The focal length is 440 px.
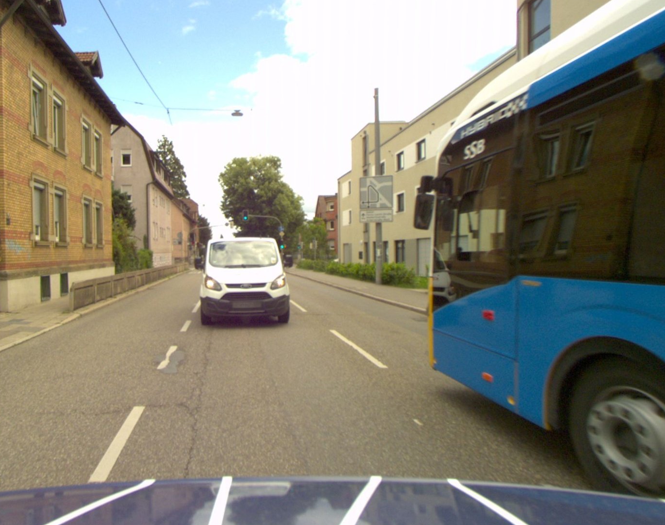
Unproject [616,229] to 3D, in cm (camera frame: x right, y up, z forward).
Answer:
(154, 19, 297)

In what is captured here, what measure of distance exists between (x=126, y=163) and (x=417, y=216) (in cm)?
2305

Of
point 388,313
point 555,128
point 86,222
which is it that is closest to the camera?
point 555,128

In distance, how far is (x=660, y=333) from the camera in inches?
105

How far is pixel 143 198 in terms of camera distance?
105 feet

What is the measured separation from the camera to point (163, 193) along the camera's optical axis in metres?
38.1

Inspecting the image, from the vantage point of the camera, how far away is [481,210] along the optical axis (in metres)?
3.96

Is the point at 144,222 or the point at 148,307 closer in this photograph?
the point at 148,307

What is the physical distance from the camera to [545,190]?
3555 mm

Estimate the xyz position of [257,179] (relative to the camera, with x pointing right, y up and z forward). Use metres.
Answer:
(-11.93, 12.68, 66.75)

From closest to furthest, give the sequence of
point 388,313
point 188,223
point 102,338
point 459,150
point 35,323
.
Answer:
point 102,338 < point 35,323 < point 388,313 < point 459,150 < point 188,223

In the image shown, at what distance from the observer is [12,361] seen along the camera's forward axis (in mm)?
6370

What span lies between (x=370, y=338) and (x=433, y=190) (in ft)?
66.1

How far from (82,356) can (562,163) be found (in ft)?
23.4

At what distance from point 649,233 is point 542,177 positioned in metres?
0.92

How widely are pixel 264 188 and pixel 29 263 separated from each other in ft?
190

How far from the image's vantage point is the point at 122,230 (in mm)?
23828

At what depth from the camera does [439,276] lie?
16191 mm

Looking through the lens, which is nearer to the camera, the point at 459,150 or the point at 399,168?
the point at 459,150

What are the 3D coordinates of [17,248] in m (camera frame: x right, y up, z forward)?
(-8.81, 0.38, 10.65)

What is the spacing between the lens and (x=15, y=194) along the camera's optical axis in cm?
1061

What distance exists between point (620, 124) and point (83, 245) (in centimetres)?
1767

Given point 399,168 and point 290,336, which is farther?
point 399,168
